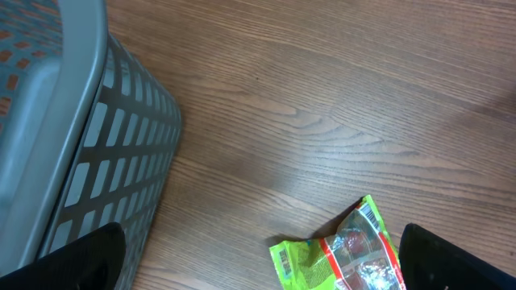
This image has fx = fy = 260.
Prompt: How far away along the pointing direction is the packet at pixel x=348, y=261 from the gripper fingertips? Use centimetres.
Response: About 17 cm along the axis.

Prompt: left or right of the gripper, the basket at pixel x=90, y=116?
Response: I'm going with left.

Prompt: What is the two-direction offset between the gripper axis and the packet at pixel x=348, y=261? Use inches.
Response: You'd move 5 in right and 8 in down.

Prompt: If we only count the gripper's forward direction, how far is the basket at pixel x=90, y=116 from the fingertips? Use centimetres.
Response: Still 3 cm.

